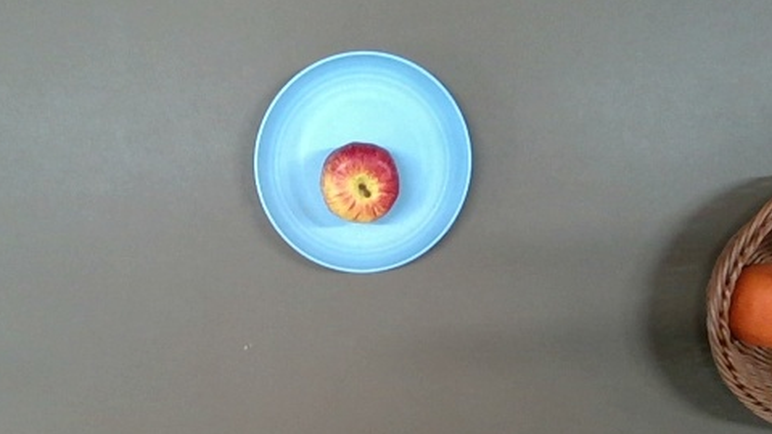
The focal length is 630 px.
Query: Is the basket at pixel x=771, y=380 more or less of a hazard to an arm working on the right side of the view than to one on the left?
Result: more
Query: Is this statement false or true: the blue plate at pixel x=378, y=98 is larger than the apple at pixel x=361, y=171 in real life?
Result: true
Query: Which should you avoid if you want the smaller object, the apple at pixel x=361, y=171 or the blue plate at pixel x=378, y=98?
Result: the blue plate
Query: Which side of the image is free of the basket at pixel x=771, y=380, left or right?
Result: left
